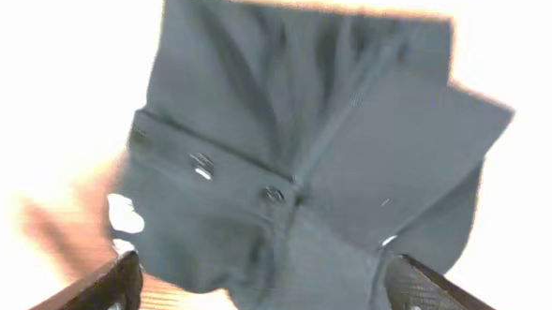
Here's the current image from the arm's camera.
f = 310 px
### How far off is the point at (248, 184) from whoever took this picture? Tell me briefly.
It's about 21.1 cm away.

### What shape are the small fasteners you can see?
Round

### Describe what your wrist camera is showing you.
A dark grey garment with buttons lies crumpled or loosely folded on a bright, pale surface with some brownish patches. Dark gripper parts show at the bottom left and bottom right corners. The picture is blurry and overexposed around the edges.

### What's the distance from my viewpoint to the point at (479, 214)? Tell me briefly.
Approximately 18.4 cm.

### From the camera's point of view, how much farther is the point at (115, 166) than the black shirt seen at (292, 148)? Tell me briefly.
About 3.5 cm.

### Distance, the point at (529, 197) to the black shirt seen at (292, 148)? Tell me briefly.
Looks like 14.1 cm.

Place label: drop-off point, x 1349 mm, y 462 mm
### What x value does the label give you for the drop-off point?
1349 mm

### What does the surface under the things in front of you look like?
Pale, washed-out, with brownish patches

